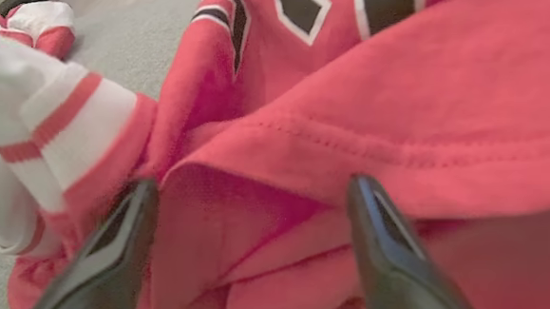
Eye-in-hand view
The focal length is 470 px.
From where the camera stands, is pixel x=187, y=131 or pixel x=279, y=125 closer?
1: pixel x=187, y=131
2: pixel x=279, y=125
2

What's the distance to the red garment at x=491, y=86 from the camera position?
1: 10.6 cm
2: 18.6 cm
1

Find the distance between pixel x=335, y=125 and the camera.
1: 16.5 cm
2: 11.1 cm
2

